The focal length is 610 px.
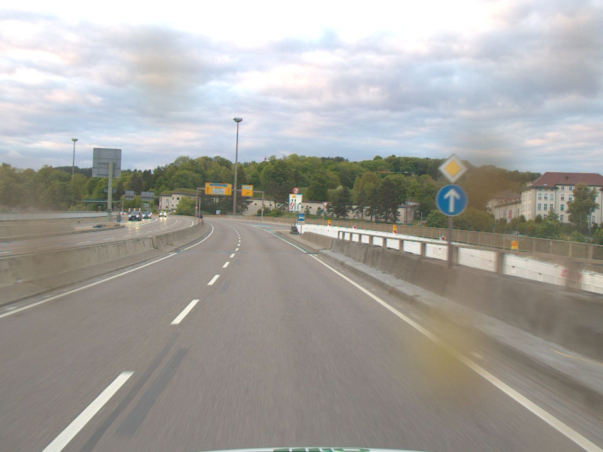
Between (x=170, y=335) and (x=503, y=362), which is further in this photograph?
(x=170, y=335)

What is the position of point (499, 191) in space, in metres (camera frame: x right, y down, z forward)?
(3.84, -0.64, 11.86)

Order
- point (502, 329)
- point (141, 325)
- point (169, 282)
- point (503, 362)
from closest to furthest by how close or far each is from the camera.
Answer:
point (503, 362)
point (502, 329)
point (141, 325)
point (169, 282)

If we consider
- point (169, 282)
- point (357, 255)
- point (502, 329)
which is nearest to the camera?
point (502, 329)

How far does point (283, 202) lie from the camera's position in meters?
58.7

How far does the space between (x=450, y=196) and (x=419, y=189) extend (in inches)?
23.7

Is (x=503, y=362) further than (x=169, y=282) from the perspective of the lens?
No

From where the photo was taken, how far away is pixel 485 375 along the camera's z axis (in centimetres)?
644

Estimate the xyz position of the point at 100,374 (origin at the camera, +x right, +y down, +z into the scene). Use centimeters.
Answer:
(-207, 146, 625)

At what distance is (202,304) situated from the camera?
11.7m

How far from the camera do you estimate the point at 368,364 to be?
6.83 m

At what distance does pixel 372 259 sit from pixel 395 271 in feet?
11.7

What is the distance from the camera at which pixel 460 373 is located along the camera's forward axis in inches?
256

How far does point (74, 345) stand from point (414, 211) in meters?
6.96

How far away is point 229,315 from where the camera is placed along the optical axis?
1013 cm

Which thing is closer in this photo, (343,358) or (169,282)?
(343,358)

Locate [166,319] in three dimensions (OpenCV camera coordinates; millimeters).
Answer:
(-2160, 1429, 9698)

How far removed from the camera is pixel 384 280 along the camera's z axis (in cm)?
1525

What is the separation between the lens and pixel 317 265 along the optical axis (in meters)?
22.7

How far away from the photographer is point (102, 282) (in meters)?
15.5

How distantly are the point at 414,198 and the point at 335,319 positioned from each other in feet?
10.7

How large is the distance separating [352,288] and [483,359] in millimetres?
7744

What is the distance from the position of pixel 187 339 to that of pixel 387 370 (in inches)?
115
